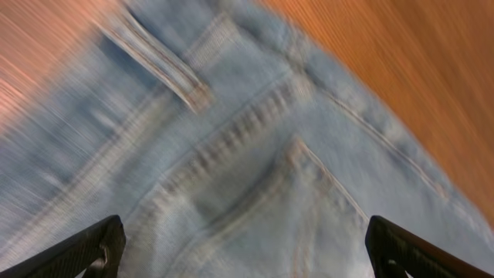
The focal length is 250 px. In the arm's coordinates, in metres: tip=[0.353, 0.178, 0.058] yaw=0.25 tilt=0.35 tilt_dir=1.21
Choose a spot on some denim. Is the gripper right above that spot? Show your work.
Denim: pixel (206, 131)
Where the gripper would land: (223, 173)
Gap right in the image ≈ -0.011 m
Gap up in the image ≈ 0.027 m
Image right, in the arm's axes = (cos(yaw), sin(yaw)) = (cos(0.25), sin(0.25)) = (0.969, 0.247)
Image up, in the arm's axes = (-sin(yaw), cos(yaw)) = (-0.247, 0.969)
Move = gap right * image right + gap up * image up = -0.011 * (0.969, 0.247) + 0.027 * (-0.247, 0.969) = (-0.017, 0.023) m
Goal = tip + move = (0.353, 0.178) + (-0.017, 0.023) = (0.336, 0.201) m
Distance to move = sqrt((-0.017)^2 + 0.023^2) = 0.029 m
Lined up (within 0.02 m)? 0.029 >= 0.02, so no
